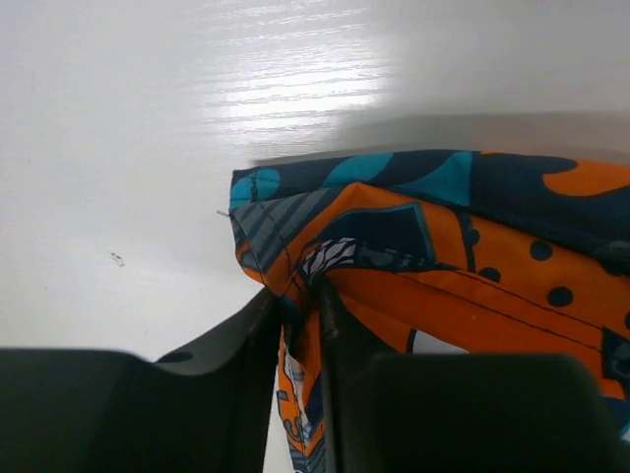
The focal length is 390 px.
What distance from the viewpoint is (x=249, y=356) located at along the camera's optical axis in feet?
0.26

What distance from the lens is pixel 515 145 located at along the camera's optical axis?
0.12 meters

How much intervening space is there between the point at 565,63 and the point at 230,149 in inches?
4.14

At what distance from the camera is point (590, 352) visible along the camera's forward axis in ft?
0.37

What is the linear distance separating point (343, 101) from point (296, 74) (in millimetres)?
17

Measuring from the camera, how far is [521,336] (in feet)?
0.39

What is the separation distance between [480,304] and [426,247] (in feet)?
0.08

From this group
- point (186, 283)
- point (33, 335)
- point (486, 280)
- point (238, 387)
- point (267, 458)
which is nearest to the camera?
point (238, 387)

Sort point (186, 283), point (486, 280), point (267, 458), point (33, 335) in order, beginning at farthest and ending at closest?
point (33, 335) > point (186, 283) > point (486, 280) > point (267, 458)

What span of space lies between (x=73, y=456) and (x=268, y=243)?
0.303 ft

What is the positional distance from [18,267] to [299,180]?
0.530 feet

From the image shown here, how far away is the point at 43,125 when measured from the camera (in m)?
0.15

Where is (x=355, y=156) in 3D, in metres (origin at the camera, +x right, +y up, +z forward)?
(0.013, 0.026, 0.122)

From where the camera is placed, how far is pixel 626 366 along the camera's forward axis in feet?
0.37

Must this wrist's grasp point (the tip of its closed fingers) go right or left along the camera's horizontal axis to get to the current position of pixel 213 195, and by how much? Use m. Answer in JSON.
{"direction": "left", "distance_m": 0.033}

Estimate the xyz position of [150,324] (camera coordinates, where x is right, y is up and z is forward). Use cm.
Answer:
(-7.9, -4.1, 18.5)

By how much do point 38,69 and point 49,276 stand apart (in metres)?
0.10

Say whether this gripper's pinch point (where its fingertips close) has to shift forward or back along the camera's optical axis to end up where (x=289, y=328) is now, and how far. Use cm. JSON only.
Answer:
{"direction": "back", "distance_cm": 2.1}

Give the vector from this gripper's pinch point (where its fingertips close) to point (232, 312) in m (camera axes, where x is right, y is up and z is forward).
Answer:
(-0.030, -0.015, 0.020)

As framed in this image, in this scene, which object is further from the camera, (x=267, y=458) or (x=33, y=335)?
(x=33, y=335)

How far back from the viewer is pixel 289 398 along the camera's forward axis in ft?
0.47

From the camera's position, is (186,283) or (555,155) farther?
(186,283)

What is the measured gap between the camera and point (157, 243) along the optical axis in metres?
0.16

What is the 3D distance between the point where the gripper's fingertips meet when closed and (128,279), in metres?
0.08

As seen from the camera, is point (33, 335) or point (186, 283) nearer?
point (186, 283)

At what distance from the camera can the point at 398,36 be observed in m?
0.11

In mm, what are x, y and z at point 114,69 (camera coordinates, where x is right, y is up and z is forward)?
(-71, 61, 136)
